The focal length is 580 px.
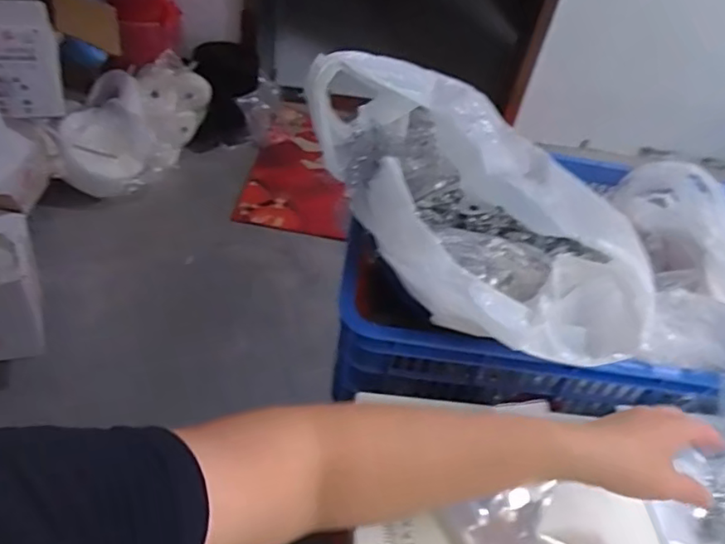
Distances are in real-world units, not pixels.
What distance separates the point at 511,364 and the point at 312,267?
1.143 m

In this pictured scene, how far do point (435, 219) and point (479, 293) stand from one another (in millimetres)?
125

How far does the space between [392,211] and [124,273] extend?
127.0cm

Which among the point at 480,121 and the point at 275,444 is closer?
the point at 275,444

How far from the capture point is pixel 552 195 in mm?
597

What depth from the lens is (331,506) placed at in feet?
1.257

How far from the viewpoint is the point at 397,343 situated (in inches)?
23.11

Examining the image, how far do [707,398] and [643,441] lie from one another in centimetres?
24.0

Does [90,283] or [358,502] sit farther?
[90,283]

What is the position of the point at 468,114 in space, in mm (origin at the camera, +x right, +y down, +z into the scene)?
(118, -175, 647)

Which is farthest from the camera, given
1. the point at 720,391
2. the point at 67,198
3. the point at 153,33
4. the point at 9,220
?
the point at 153,33

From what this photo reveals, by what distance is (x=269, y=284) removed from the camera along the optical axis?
1708 millimetres

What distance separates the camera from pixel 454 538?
486 millimetres

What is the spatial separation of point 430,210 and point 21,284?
3.013 feet

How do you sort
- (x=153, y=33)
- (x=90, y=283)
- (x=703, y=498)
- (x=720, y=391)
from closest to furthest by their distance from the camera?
(x=703, y=498) → (x=720, y=391) → (x=90, y=283) → (x=153, y=33)

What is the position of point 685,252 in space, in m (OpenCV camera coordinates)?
(0.473, -0.029, 0.852)

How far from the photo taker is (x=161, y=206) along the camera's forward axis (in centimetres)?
187.6

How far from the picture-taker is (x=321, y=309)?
5.664ft

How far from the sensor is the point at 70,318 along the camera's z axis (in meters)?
1.648

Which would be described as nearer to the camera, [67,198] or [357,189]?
[357,189]

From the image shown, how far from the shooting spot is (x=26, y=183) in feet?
4.965

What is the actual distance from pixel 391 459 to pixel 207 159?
6.211 ft

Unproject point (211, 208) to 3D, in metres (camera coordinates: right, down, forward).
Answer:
(-0.489, -0.206, 1.892)
